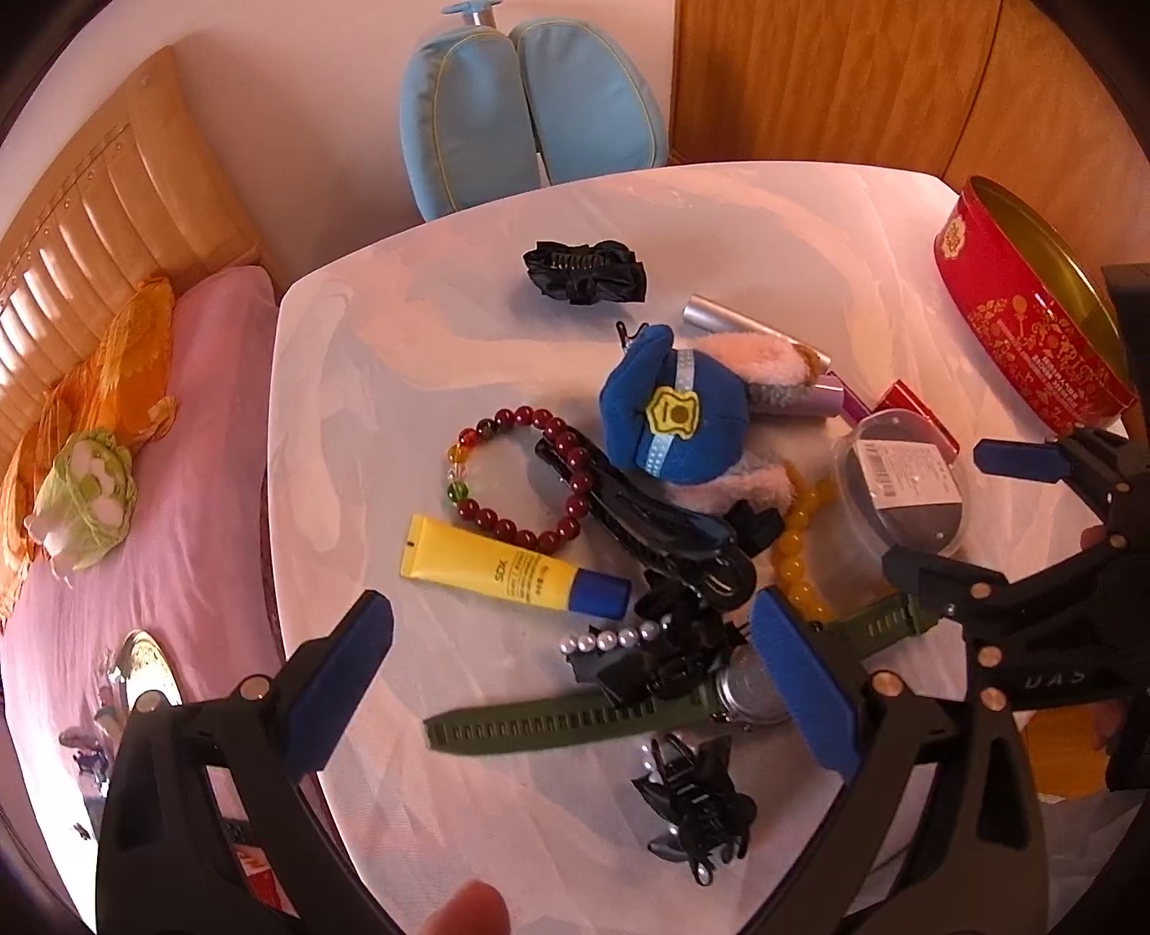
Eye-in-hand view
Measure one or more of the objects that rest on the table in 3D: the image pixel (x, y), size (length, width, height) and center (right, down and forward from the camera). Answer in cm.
yellow tube: [435, 551], [9.7, 2.6, 1.8], [-2.7, 4.3, 17.5] cm

